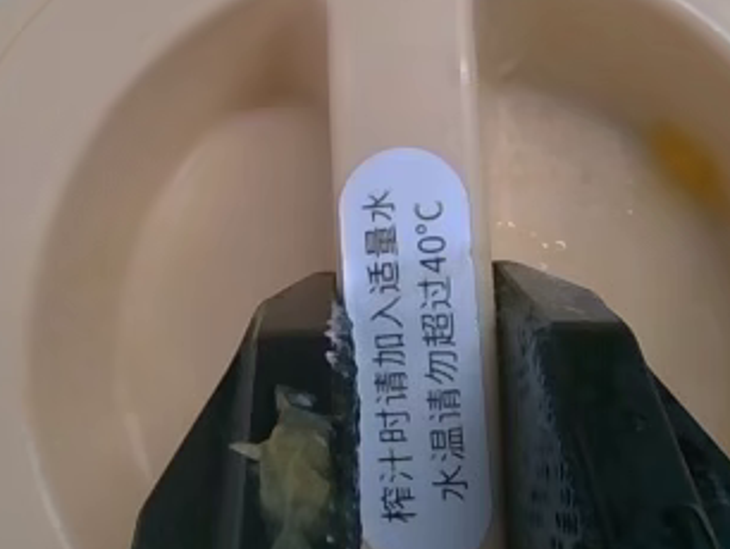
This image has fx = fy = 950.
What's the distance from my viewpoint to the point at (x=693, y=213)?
Its depth is about 11.6 centimeters.
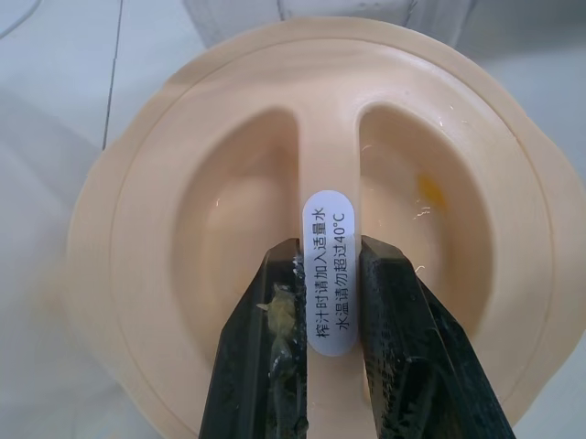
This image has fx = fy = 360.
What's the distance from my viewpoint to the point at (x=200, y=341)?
Its depth is about 10.2 centimeters.
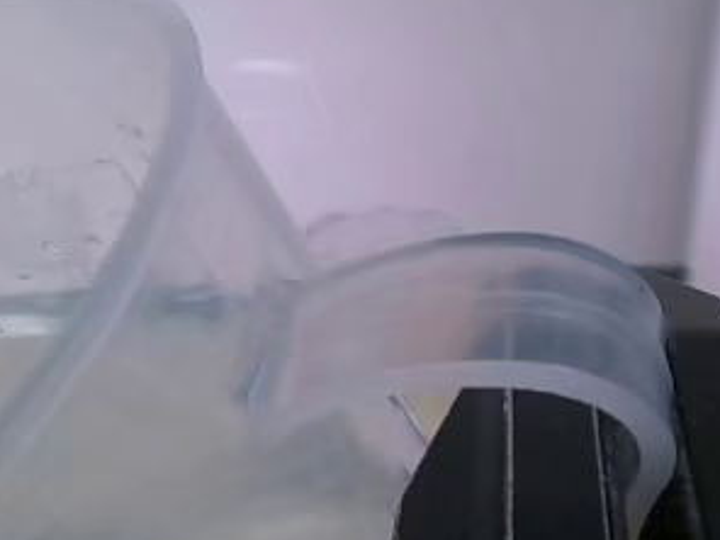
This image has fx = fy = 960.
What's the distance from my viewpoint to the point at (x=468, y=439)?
Its depth is about 6.5 centimeters.
